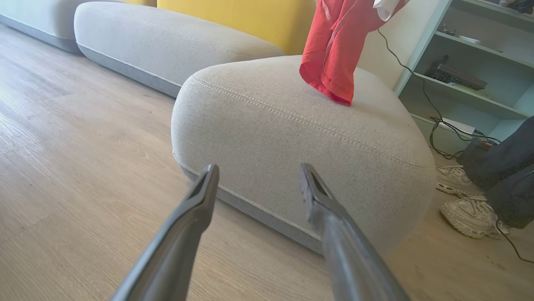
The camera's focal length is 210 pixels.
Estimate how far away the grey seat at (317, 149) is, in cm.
39.9
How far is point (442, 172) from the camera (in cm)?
96.6
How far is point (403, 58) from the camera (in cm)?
136.9
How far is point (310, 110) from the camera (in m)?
0.375
